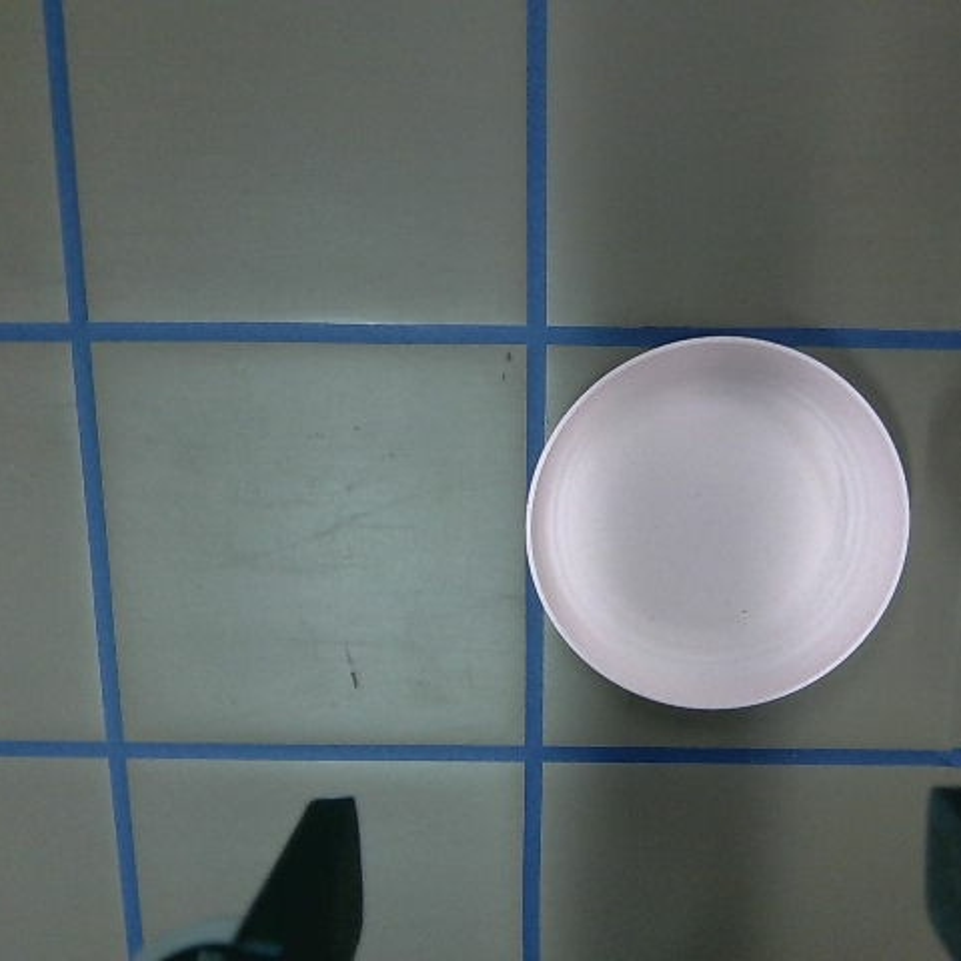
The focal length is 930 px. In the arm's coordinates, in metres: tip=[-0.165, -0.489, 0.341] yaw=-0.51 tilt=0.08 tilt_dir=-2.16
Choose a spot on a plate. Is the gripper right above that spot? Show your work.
Plate: pixel (721, 501)
Spot straight below the gripper: (591, 472)
Error right in the picture ≈ 0.071 m
Error up in the picture ≈ -0.018 m
Picture right, in the arm's axes = (cos(yaw), sin(yaw)) = (cos(-0.51), sin(-0.51)) = (0.873, -0.488)
Picture up, in the arm's axes = (-sin(yaw), cos(yaw)) = (0.488, 0.873)
Move = error right × picture right + error up × picture up = 0.071 × (0.873, -0.488) + (-0.018) × (0.488, 0.873) = (0.053, -0.050) m
New position = tip + move = (-0.165, -0.489) + (0.053, -0.050) = (-0.112, -0.539) m
Distance to move = √(0.053² + (-0.050)²) = 0.073 m
Lined up (within 0.02 m)? 0.073 ≥ 0.02, so no
